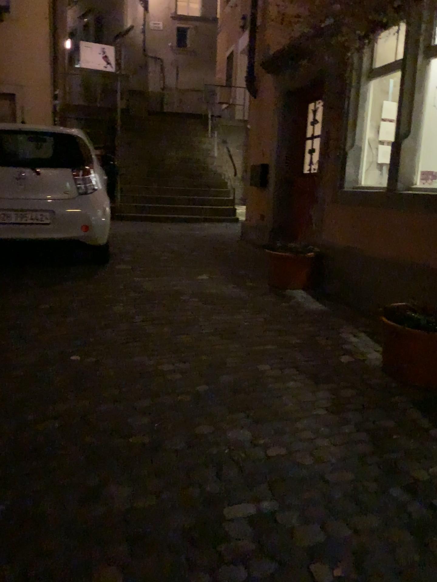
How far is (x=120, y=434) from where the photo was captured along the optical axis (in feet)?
7.37

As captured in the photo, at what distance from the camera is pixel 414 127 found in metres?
3.44

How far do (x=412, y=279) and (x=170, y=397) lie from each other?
187cm

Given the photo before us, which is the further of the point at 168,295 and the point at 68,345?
the point at 168,295

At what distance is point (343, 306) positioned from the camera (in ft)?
13.6

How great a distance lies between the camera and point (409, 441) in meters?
2.24

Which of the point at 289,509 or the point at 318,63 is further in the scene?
the point at 318,63

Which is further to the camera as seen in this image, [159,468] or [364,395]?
[364,395]

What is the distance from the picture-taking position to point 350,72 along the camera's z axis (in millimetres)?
4332

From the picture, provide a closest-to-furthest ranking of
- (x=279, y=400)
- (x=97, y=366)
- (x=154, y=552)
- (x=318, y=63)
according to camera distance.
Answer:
(x=154, y=552) < (x=279, y=400) < (x=97, y=366) < (x=318, y=63)

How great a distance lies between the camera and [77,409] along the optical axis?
244cm

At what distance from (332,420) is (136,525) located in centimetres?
111

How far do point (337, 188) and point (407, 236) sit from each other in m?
1.25

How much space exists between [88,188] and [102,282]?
1005 mm

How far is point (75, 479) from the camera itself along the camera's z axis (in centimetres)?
192

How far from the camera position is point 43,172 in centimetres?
470

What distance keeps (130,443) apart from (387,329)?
62.6 inches

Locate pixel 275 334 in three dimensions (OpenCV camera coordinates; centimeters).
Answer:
(42, 36, 349)

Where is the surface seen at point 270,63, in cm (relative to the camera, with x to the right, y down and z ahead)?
(46, -190, 416)

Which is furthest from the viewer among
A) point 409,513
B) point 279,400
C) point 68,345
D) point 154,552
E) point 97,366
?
point 68,345

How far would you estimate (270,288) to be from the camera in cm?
457

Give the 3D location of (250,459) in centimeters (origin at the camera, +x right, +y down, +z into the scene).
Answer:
(14, 75, 209)

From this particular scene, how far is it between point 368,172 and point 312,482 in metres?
3.21
